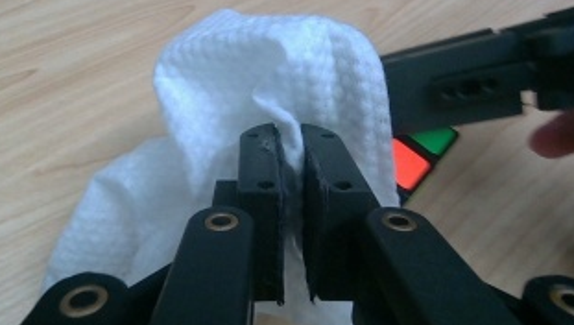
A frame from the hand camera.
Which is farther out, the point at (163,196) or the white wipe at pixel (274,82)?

the point at (163,196)

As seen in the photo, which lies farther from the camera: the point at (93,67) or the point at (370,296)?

the point at (93,67)

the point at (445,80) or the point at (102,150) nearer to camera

the point at (445,80)

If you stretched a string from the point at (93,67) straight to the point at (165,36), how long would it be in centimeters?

4.5 cm

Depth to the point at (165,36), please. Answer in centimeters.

21.8 cm

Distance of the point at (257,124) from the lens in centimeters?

9.1 cm

